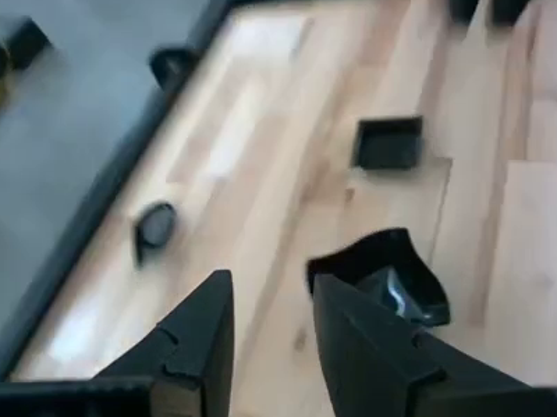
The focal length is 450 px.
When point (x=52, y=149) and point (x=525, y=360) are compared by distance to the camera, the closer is point (x=525, y=360).
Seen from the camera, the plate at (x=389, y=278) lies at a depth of 35 centimetres.
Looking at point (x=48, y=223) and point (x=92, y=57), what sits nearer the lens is point (x=48, y=223).
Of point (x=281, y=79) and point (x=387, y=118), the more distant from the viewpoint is point (x=281, y=79).
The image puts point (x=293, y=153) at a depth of 49 centimetres.
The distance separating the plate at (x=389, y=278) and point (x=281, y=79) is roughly 31 centimetres.
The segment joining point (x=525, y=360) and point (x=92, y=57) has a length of 287 centimetres.
